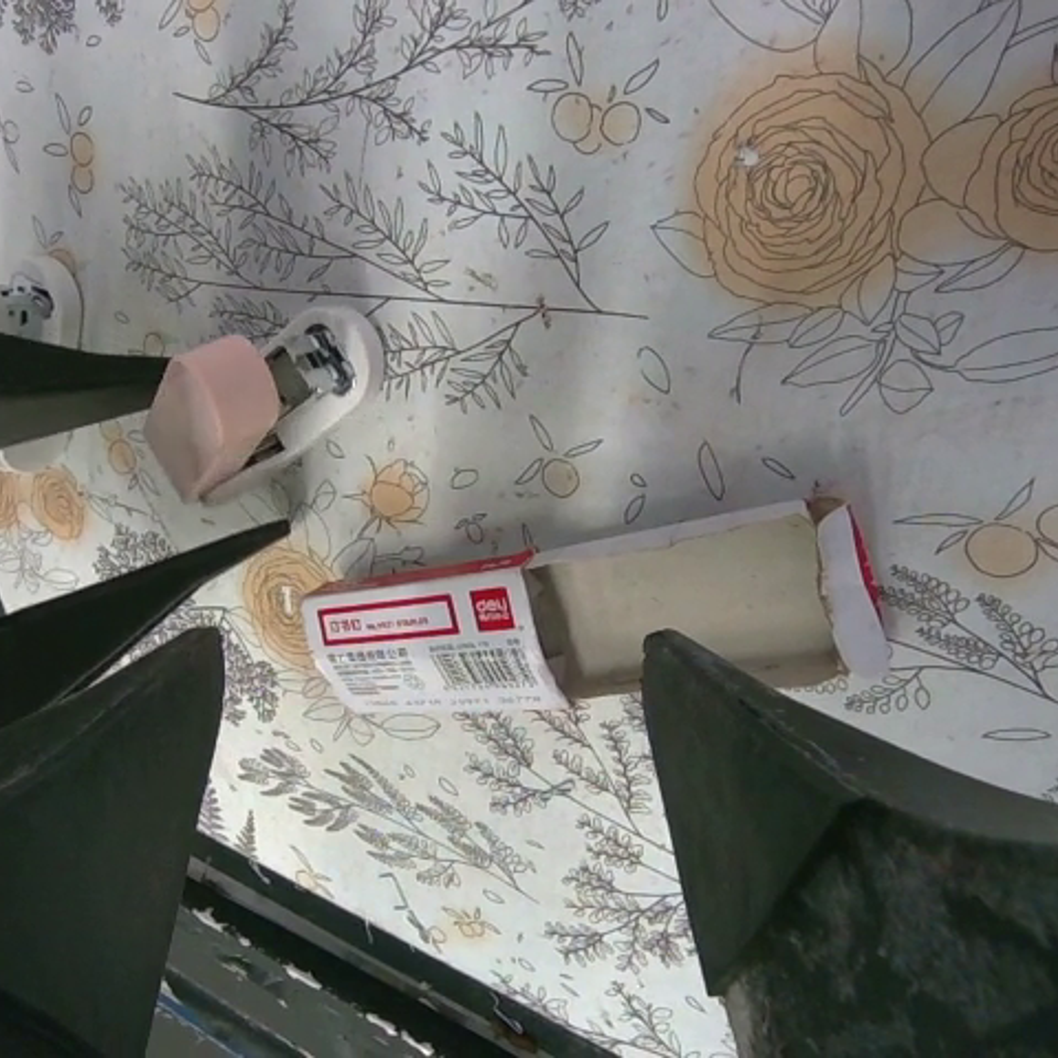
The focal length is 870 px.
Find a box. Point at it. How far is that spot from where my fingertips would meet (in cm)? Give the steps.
Where the fingertips would meet: pixel (431, 647), depth ~ 14.9 cm
Box: pixel (532, 629), depth ~ 19.5 cm
Ahead = object depth - fingertip depth = 19.5 - 14.9 = 4.6 cm
Right of the fingertips ~ 2.2 cm
Down from the fingertips ~ 0.2 cm
Distance = sqrt(ahead**2 + right**2 + down**2) = sqrt(4.6**2 + 2.2**2 + 0.2**2) = 5.1 cm
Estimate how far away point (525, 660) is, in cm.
19.9
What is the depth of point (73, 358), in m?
0.199
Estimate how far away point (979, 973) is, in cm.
5.8
